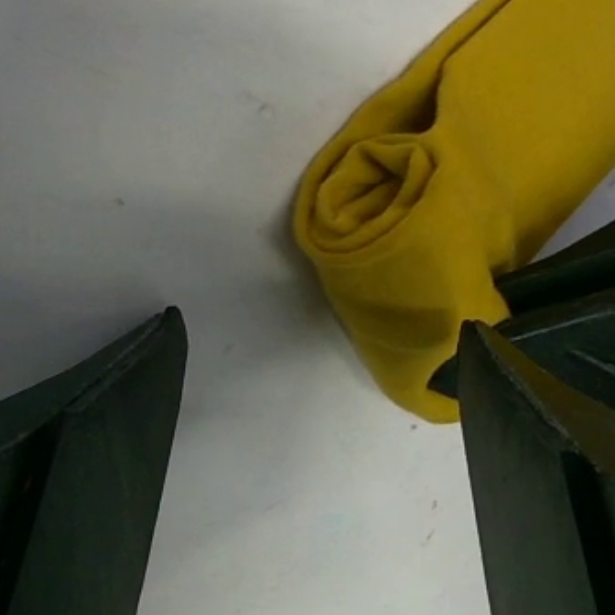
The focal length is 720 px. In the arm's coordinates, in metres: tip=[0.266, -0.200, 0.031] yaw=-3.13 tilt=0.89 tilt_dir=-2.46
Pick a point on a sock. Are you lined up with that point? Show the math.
Sock: pixel (379, 178)
Going straight down, the gripper lands at: (251, 296)
Error right in the image ≈ 0.027 m
Error up in the image ≈ 0.025 m
Image right, in the arm's axes = (cos(yaw), sin(yaw)) = (cos(-3.13), sin(-3.13)) = (-1.000, -0.012)
Image up, in the arm's axes = (-sin(yaw), cos(yaw)) = (0.012, -1.000)
Move = error right × image right + error up × image up = 0.027 × (-1.000, -0.012) + 0.025 × (0.012, -1.000) = (-0.027, -0.025) m
Goal = tip + move = (0.266, -0.200) + (-0.027, -0.025) = (0.239, -0.225) m
Distance to move = √((-0.027)² + (-0.025)²) = 0.037 m
Lined up (within 0.02 m)? 0.037 ≥ 0.02, so no
